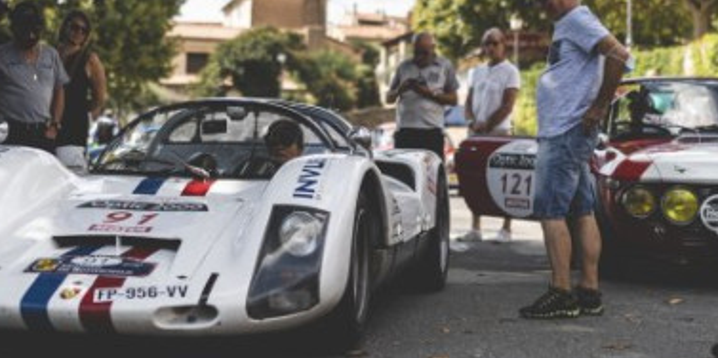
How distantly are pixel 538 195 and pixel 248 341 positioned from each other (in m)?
1.73

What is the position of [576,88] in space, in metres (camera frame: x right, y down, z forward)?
(1.10, -0.46, 5.87)

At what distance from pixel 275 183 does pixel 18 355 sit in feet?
4.17

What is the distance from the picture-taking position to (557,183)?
230 inches

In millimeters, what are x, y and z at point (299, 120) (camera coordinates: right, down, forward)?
(-320, -314, 6156)

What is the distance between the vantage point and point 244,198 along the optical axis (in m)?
5.10

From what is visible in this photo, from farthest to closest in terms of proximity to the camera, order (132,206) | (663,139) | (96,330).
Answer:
(663,139)
(132,206)
(96,330)

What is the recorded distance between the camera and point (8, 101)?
23.2ft

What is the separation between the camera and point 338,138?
246 inches

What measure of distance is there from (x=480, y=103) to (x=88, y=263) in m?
6.09

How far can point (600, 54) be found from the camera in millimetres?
5853

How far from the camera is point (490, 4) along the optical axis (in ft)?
152

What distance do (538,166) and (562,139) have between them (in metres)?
0.21

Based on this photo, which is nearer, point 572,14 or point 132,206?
point 132,206

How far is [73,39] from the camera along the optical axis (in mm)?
7856

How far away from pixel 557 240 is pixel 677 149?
1708mm

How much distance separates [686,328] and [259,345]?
7.04 ft

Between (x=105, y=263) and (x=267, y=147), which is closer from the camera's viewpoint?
(x=105, y=263)

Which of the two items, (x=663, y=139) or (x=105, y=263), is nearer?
(x=105, y=263)

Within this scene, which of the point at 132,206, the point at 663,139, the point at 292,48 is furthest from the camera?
the point at 292,48

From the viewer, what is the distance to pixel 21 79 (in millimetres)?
7070

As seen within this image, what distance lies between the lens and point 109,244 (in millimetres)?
4696

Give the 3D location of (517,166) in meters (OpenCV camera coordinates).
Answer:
(1.01, -0.08, 7.40)
